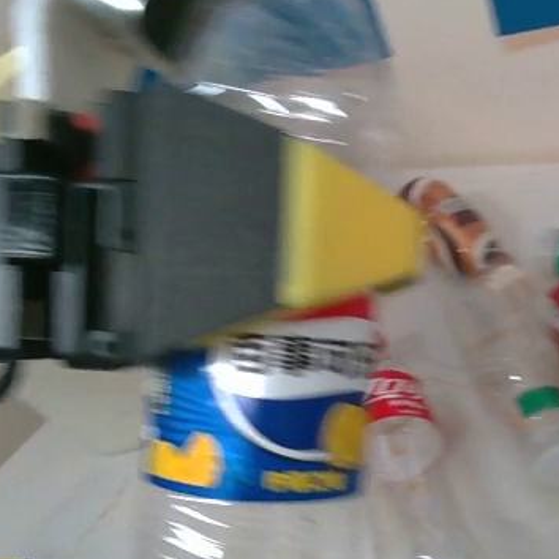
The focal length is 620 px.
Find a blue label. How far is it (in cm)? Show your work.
Position in the image: (256, 416)
Opposite edges: (150, 403), (360, 403)
Size in pixels = 360 − 150 = 210 px
Real size ≈ 5.6 cm
Depth = focal length × real size / size in pixels = 620 × 5.6 / 210 = 16.5 cm
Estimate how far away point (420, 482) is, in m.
0.415
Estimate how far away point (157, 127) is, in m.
0.133
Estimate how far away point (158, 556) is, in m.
0.167
